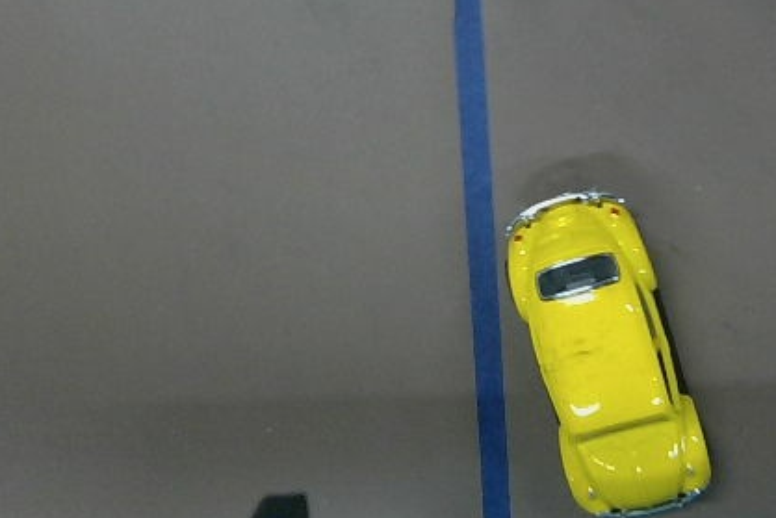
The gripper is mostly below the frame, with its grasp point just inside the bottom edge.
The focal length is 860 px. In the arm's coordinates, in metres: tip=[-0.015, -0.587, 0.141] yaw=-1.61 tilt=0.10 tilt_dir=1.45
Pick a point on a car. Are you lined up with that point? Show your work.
Car: pixel (580, 264)
Where the gripper would land: (577, 357)
Offset right in the picture ≈ 0.001 m
Offset up in the picture ≈ 0.028 m
Picture right, in the arm's axes = (cos(yaw), sin(yaw)) = (cos(-1.61), sin(-1.61)) = (-0.039, -0.999)
Picture up, in the arm's axes = (-sin(yaw), cos(yaw)) = (0.999, -0.039)
Move = offset right × picture right + offset up × picture up = 0.001 × (-0.039, -0.999) + 0.028 × (0.999, -0.039) = (0.028, -0.002) m
New position = tip + move = (-0.015, -0.587) + (0.028, -0.002) = (0.013, -0.589) m
Length of the move = √(0.028² + (-0.002)²) = 0.028 m
Lined up (within 0.02 m)? 0.028 ≥ 0.02, so no
